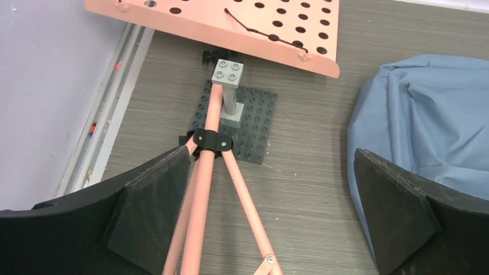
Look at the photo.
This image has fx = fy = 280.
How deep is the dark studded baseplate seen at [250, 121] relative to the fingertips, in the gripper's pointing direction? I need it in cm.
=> The dark studded baseplate seen at [250, 121]: 22.1 cm.
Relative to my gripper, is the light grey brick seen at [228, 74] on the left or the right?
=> Left, judging by the image.
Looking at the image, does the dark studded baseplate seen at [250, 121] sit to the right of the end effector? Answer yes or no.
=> No
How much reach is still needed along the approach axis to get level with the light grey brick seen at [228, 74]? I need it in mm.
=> 183 mm more.
